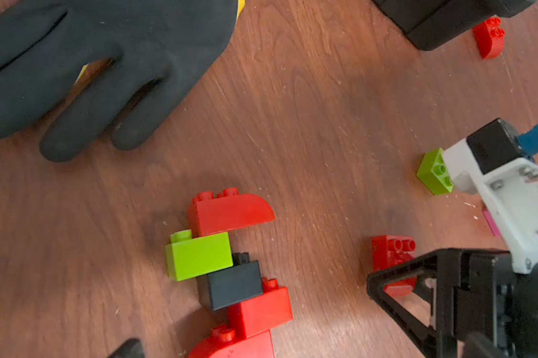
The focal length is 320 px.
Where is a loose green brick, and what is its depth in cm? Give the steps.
Pixel: (434, 172)
Edges: (427, 153), (439, 195)
Size in the image = √((439 − 427)² + (195 − 153)²) = 44 px
Actual size ≈ 4.2 cm
Distance from the camera = focal length × actual size ÷ size in the image = 320 × 4.2 ÷ 44 = 30.5 cm
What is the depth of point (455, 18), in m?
0.32
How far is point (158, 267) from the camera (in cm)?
19.7
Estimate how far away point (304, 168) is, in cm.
26.5
